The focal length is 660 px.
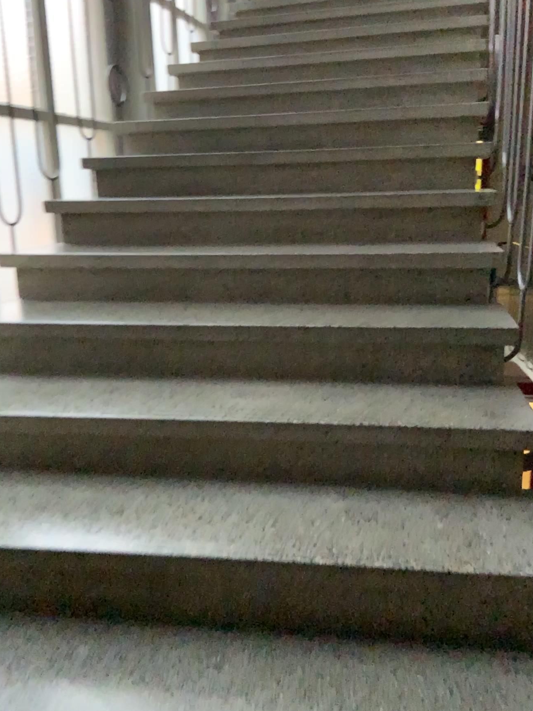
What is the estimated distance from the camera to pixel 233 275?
2.06 meters

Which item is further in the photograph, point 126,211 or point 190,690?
point 126,211

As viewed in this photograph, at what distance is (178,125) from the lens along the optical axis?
3018mm

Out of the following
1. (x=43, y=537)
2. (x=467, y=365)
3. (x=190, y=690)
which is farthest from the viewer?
(x=467, y=365)

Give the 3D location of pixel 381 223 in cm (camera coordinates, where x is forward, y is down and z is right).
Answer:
(219, -44, 39)

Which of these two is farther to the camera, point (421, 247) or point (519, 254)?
point (421, 247)

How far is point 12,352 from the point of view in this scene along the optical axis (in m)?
1.98

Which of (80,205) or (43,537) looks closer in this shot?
(43,537)

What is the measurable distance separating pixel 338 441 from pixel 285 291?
2.21 feet

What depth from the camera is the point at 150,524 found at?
4.45 ft

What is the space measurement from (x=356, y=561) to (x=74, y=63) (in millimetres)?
2628

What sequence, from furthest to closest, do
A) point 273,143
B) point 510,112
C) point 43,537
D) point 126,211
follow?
1. point 273,143
2. point 126,211
3. point 510,112
4. point 43,537

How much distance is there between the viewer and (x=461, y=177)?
7.75ft

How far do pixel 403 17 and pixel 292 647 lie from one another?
134 inches

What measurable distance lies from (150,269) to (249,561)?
1.11 meters

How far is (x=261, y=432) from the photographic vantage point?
151 cm

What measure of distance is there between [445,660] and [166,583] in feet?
1.78

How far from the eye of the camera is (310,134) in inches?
109

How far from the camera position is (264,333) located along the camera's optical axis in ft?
5.98

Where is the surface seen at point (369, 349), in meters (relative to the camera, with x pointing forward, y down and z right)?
(1.75, -0.02, 0.27)

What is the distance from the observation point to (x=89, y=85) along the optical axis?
2954 millimetres

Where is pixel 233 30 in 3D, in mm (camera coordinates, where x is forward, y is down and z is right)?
(3859, -1929, -193)

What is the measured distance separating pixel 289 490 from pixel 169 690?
50 centimetres
